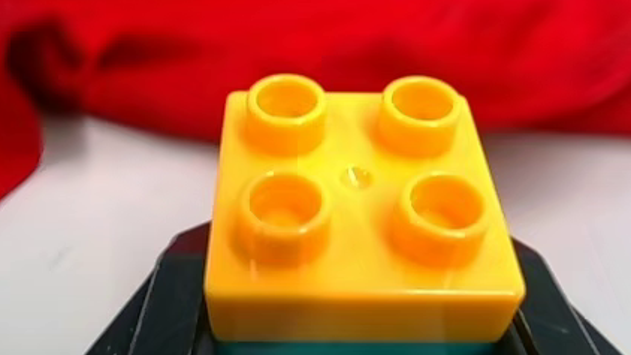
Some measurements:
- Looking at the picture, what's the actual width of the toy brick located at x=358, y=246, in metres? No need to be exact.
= 0.03
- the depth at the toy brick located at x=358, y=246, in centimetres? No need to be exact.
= 6
